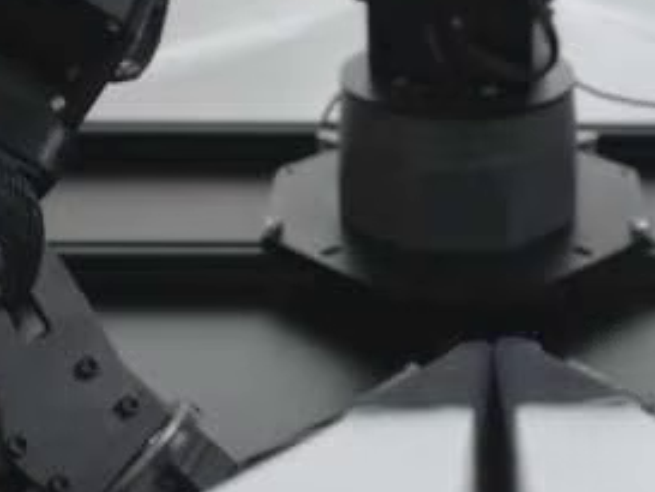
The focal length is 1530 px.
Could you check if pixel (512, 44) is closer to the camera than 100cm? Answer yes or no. yes
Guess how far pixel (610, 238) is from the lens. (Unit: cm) Somewhere near 75.9cm.
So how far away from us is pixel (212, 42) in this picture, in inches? Roughly 43.4in from the viewpoint.
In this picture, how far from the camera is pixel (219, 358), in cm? I'd estimate 72.1cm.
